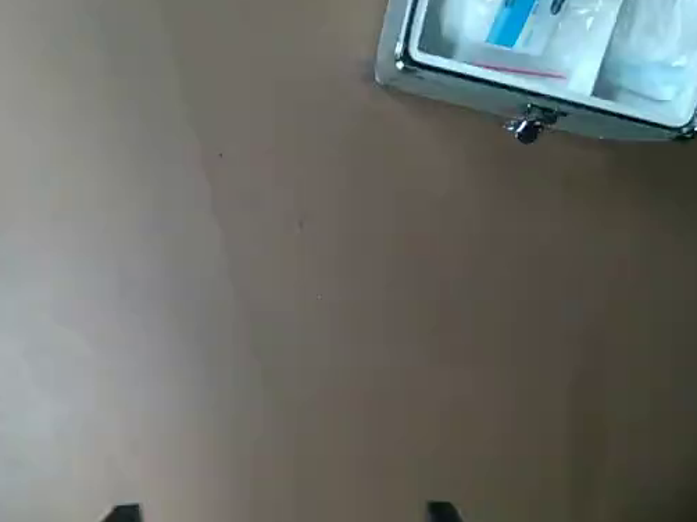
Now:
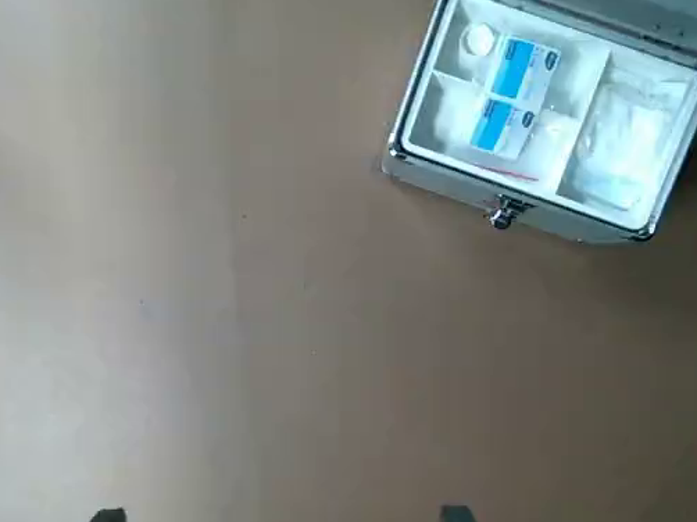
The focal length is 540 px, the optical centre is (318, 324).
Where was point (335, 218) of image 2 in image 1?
[326, 143]
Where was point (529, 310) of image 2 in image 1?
[547, 220]
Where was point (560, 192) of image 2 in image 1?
[595, 92]
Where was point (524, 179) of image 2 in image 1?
[550, 79]
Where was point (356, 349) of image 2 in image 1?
[365, 286]
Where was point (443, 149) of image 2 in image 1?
[455, 52]
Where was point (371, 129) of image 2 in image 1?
[359, 29]
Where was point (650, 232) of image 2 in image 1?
[696, 129]
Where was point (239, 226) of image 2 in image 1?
[217, 166]
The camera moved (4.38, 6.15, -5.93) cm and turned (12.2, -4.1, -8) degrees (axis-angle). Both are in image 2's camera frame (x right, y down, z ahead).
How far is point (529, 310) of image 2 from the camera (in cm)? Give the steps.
In image 1: (547, 220)
Lens distortion: small
Corrected for the turn = (547, 220) rotated by (-12.2, 4.1, 8) degrees = (596, 371)
Shift in x = 596 - 529 = 67 px
Pixels from centre = 596 - 318 = 278 px
Depth = (focal length · move right - pixels from centre · move ahead) / shift = (540 · 4.38 - 278 · (-5.93)) / 67 = (2365.2 - (-1648.54)) / 67 = 4013.74 / 67 = 59.9 cm
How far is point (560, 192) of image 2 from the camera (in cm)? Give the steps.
In image 1: (595, 92)
Lens distortion: small
Corrected for the turn = (595, 92) rotated by (-12.2, 4.1, 8) degrees = (649, 253)
Shift in x = 649 - 560 = 89 px
Pixels from centre = 649 - 318 = 331 px
Depth = (focal length · move right - pixels from centre · move ahead) / shift = (540 · 4.38 - 331 · (-5.93)) / 89 = (2365.2 - (-1962.83)) / 89 = 4328.03 / 89 = 48.6 cm
